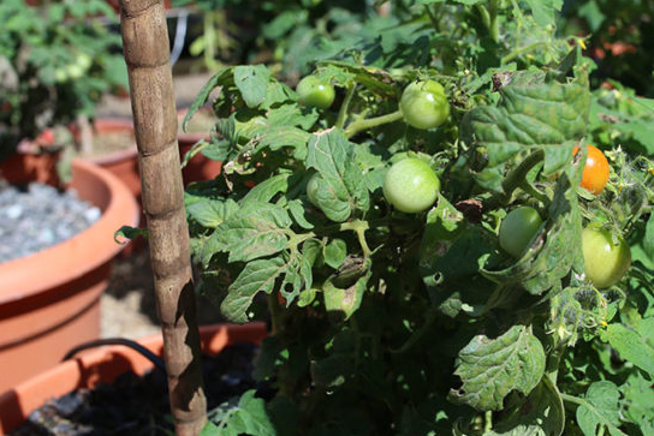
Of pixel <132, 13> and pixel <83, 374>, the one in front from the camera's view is pixel <132, 13>.
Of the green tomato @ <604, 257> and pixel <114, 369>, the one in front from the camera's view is the green tomato @ <604, 257>.
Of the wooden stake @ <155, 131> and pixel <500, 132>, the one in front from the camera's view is pixel <500, 132>.
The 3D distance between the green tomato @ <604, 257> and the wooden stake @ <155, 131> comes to 281 mm.
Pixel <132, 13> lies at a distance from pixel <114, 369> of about 502 mm.
